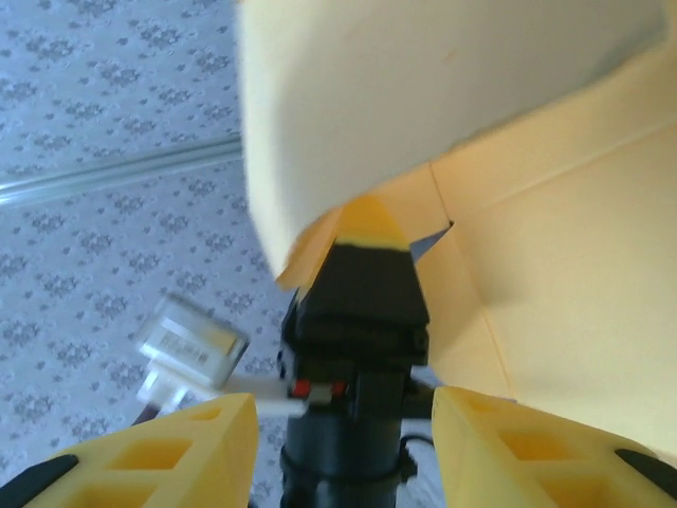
In this image, which is closer: point x=225, y=428 or point x=309, y=367? Reply in plain English. -> Depth-wise, of point x=225, y=428 and point x=309, y=367, the nearer is point x=225, y=428.
In this image, which is closer: point x=33, y=43 or point x=148, y=216? Reply in plain English. -> Depth-wise, of point x=33, y=43 and point x=148, y=216, the nearer is point x=33, y=43.
In this image, which is closer: point x=15, y=194 or point x=42, y=98? Reply in plain English. -> Depth-wise, of point x=15, y=194 and point x=42, y=98, the nearer is point x=42, y=98.
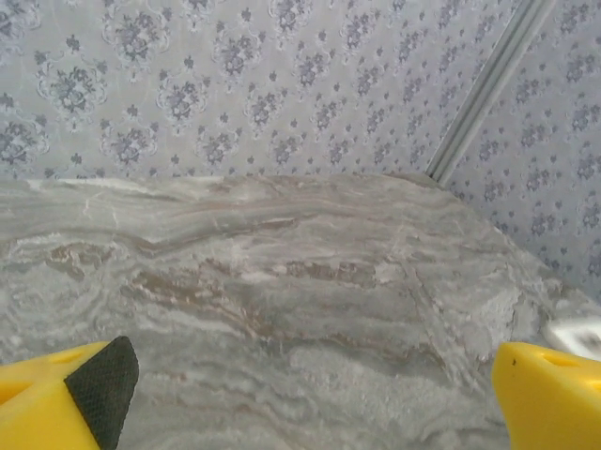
In this image, which is closer: point x=170, y=332 or point x=576, y=65? Reply in plain English. -> Depth-wise, of point x=170, y=332 and point x=576, y=65, the nearer is point x=170, y=332.
In this image, which is closer: point x=213, y=52 or point x=224, y=279? Reply in plain English. -> Depth-wise, of point x=213, y=52 and point x=224, y=279, the nearer is point x=224, y=279.
In this image, which is closer: point x=268, y=21 or point x=563, y=314? Reply in plain English. -> Depth-wise, of point x=268, y=21 and point x=563, y=314, the nearer is point x=268, y=21.
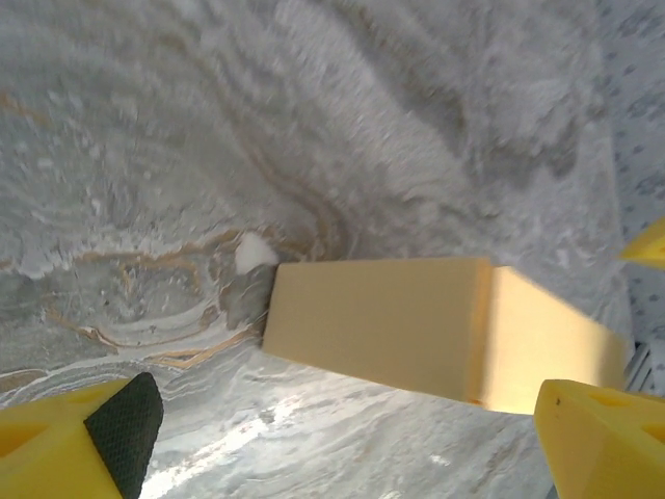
In this image, which is closer: point x=484, y=276 or point x=372, y=329? Reply in plain English. -> Depth-wise, of point x=484, y=276 and point x=372, y=329, the nearer is point x=484, y=276.
In this image, which is closer: point x=190, y=60 or point x=464, y=131? Reply in plain English. -> Depth-wise, of point x=190, y=60 and point x=464, y=131, the nearer is point x=190, y=60.
In this image, which is closer: point x=107, y=348 or point x=358, y=394? Reply in plain English. -> Depth-wise, of point x=107, y=348 and point x=358, y=394, the nearer is point x=107, y=348.
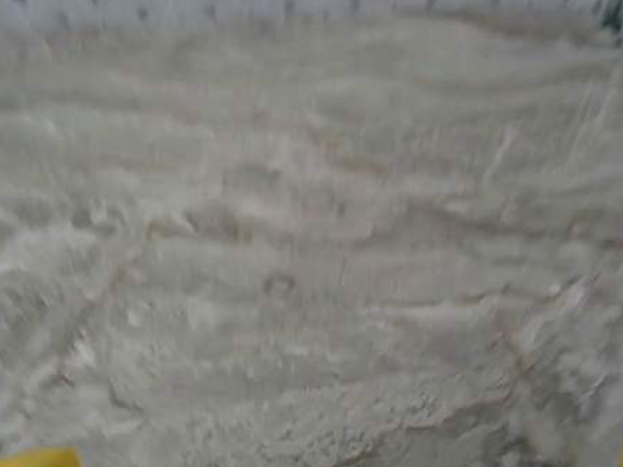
In this image, which is closer: point x=199, y=95 or point x=431, y=200? Reply in plain English. -> Depth-wise, of point x=199, y=95 and point x=431, y=200, the nearer is point x=431, y=200.
In this image, which is closer: point x=392, y=343 or point x=542, y=174? Reply in plain English. -> Depth-wise, of point x=392, y=343 and point x=542, y=174, the nearer is point x=392, y=343.
In this image, which is closer: point x=342, y=434 or point x=606, y=129? Reply in plain English. -> Depth-wise, of point x=342, y=434 and point x=606, y=129, the nearer is point x=342, y=434.
